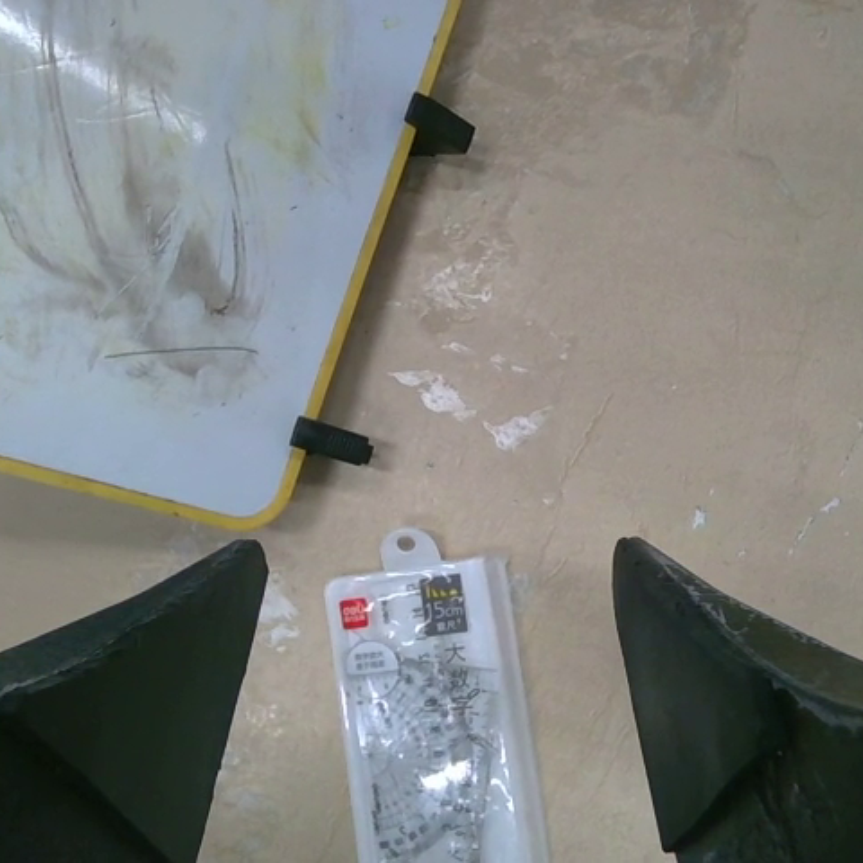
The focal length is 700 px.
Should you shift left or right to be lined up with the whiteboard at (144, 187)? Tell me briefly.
Left!
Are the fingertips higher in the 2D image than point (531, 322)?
No.
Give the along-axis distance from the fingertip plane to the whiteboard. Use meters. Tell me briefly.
0.167 m or so.
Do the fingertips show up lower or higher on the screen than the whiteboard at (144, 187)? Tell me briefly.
In the image, the fingertips appear lower than the whiteboard at (144, 187).
